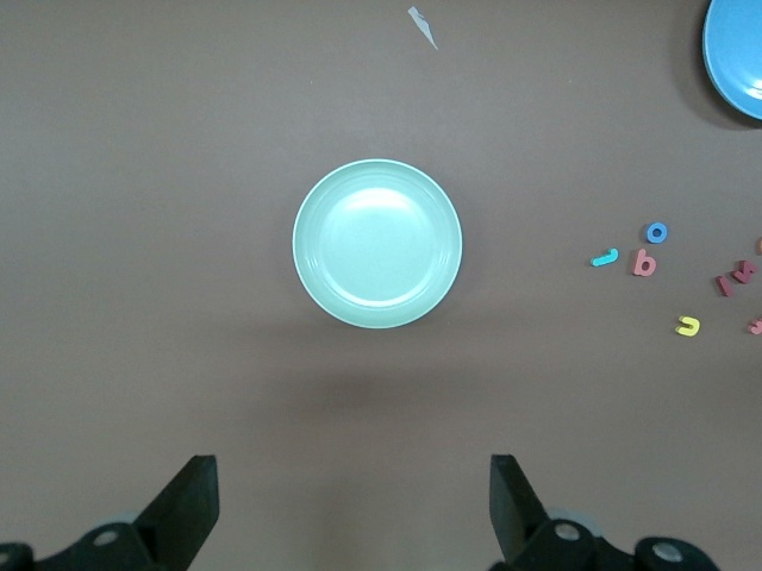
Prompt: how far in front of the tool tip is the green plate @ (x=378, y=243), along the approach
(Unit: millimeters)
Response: 402mm

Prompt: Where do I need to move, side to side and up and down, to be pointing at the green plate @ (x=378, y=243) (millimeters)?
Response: Right: 2mm and up: 85mm

